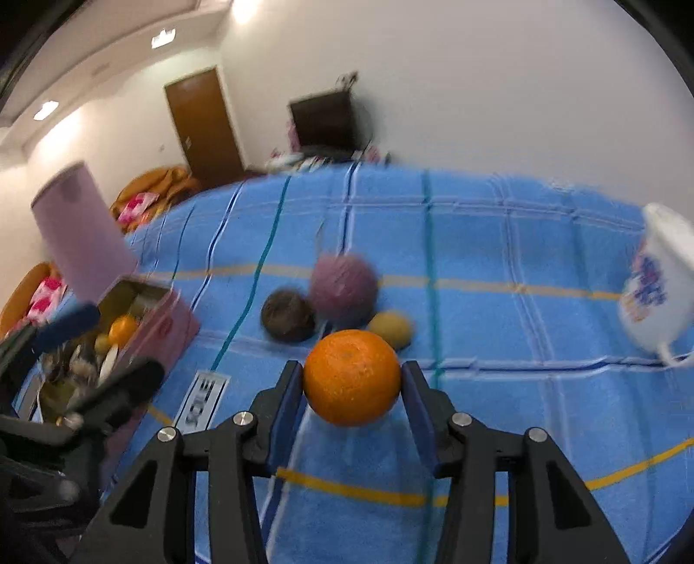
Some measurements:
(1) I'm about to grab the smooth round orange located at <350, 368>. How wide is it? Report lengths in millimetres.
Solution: ~42 millimetres
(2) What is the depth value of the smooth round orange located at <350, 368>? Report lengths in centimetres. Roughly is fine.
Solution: ~11 centimetres
